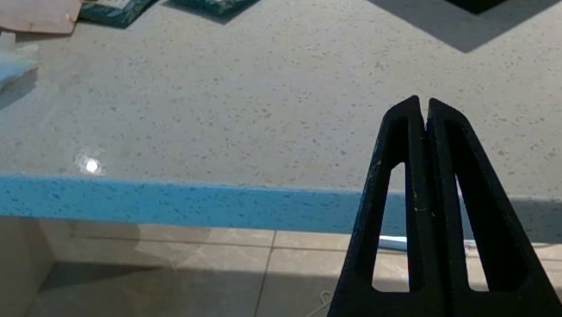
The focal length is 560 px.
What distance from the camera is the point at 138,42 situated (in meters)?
0.482

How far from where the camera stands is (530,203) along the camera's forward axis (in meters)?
0.311

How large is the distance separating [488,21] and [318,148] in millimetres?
210

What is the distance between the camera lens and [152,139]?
0.391m

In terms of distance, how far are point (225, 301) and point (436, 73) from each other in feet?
3.339

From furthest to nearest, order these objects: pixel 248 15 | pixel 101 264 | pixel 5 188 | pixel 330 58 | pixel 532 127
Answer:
pixel 101 264
pixel 248 15
pixel 330 58
pixel 5 188
pixel 532 127

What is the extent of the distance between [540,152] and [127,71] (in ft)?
1.018

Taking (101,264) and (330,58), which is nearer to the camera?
(330,58)

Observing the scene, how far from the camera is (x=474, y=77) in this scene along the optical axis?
15.74 inches

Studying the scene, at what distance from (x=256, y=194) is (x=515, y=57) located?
23.1 centimetres

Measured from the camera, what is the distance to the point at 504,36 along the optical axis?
436 millimetres

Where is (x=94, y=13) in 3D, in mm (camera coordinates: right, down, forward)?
(-160, -126, 515)

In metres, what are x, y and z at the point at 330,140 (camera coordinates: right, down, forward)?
(0.033, -0.011, 0.369)

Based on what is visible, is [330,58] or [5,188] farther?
[330,58]

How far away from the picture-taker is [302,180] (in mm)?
345

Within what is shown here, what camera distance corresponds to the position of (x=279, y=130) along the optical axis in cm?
38.2

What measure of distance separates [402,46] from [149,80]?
19.7 cm

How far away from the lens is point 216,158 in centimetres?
36.9

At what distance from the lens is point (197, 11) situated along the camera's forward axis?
0.513 meters

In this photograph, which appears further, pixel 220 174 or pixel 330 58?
pixel 330 58

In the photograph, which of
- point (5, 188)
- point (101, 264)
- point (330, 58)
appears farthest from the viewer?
point (101, 264)

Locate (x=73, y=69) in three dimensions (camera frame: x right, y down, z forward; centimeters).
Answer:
(-15.8, -6.9, 46.2)

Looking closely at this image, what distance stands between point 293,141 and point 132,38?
19.7 cm
